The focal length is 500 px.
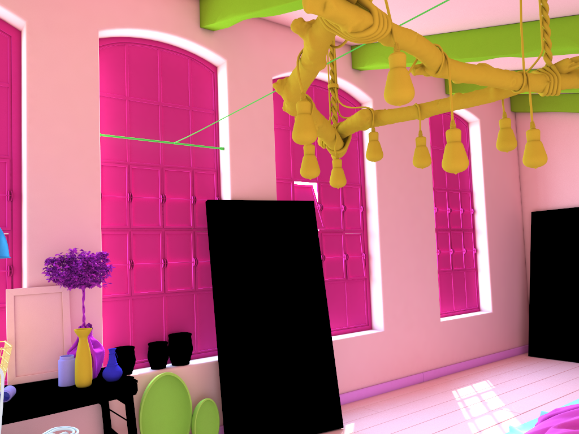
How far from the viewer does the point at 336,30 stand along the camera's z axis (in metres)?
1.70

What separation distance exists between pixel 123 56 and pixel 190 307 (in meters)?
2.38

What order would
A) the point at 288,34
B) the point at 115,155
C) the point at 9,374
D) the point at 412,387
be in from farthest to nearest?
the point at 412,387 > the point at 288,34 > the point at 115,155 > the point at 9,374

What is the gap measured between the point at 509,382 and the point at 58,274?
5260 mm

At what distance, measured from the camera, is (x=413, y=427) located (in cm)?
468

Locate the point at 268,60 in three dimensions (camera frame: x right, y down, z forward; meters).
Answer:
(-0.22, -1.70, 5.25)

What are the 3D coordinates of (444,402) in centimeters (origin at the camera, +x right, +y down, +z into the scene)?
(167, 194, 543)

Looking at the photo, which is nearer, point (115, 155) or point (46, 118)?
point (46, 118)

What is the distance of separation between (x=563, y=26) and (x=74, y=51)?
3960 millimetres

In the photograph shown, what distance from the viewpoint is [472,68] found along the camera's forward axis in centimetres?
213

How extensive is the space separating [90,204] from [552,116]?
22.7ft

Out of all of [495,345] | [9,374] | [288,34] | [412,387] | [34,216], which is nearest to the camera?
[9,374]

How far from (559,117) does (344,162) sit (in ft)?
12.8

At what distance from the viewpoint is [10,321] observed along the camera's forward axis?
3.60m

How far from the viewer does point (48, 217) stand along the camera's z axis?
12.7ft

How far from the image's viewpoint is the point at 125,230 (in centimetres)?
442

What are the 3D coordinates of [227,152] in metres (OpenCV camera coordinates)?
(-0.61, -0.69, 4.92)

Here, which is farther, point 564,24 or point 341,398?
point 341,398

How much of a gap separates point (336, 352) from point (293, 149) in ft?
7.57

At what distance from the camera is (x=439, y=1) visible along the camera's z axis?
4.04 m

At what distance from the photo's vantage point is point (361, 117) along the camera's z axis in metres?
2.96

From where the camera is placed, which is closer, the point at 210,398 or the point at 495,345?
the point at 210,398

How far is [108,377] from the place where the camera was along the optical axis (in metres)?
3.46
